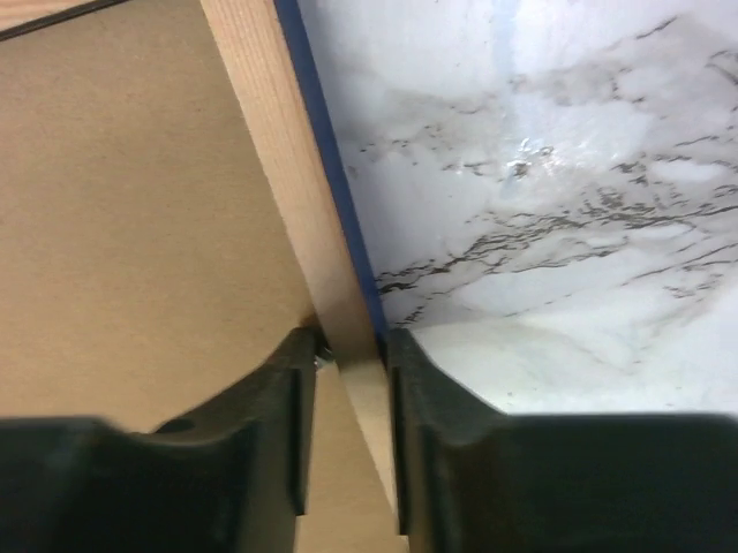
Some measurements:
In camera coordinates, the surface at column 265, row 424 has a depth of seven centimetres.
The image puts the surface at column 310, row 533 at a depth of twenty-two centimetres.
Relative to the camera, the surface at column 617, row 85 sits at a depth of eleven centimetres.
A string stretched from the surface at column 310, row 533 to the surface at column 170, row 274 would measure fifteen centimetres.
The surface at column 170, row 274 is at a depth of fifteen centimetres.
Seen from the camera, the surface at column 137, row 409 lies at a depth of eighteen centimetres.
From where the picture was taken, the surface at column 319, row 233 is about thirteen centimetres away.
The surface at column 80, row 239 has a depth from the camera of fourteen centimetres.
